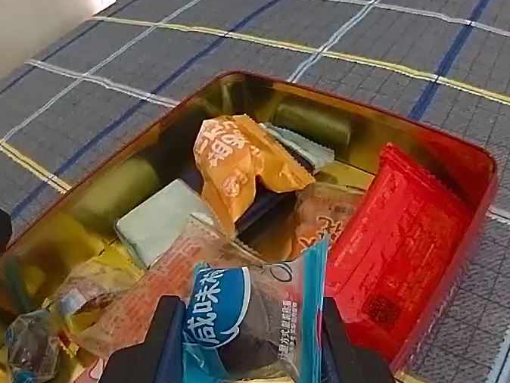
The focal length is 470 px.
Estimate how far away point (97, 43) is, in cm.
49.6
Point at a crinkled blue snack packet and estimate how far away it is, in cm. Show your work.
Location: (252, 319)
Edges: (186, 316), (319, 323)
Size in the image = √((319 − 186)² + (323 − 316)²) = 133 px
Real size ≈ 3.2 cm
Depth = focal length × real size / size in the image = 470 × 3.2 / 133 = 11.3 cm
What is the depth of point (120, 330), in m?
0.170
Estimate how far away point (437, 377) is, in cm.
17.7
